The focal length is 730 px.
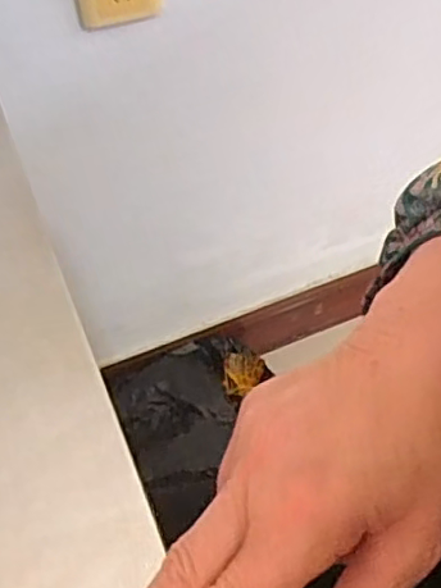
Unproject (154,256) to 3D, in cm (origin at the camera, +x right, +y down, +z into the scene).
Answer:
(-8.9, -5.2, 101.5)

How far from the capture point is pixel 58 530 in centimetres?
27.8

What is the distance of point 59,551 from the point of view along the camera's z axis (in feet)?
0.893

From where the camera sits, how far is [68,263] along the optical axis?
97.1 centimetres

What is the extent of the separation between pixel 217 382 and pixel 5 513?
0.882m

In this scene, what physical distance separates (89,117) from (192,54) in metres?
0.140

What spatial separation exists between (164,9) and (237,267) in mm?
408

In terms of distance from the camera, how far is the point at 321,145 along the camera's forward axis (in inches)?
40.88

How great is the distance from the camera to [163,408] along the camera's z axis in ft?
3.531

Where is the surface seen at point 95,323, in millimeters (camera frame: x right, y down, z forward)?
(-172, 41, 1029)

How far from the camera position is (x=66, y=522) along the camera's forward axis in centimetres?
28.0

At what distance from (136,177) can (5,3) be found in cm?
27.9

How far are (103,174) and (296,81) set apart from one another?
0.280 m

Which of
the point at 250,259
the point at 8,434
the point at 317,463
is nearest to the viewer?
the point at 317,463

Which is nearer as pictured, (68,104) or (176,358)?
(68,104)

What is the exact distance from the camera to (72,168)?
0.896m

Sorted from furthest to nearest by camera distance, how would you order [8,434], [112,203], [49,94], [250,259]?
[250,259], [112,203], [49,94], [8,434]

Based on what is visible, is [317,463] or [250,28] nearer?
[317,463]

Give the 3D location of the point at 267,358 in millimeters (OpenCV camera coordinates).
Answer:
(81, 108, 1233)

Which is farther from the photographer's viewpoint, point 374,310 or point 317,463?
point 374,310

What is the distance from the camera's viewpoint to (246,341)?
1199mm

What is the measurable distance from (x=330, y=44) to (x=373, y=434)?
2.632 ft

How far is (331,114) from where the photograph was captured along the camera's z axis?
3.333ft
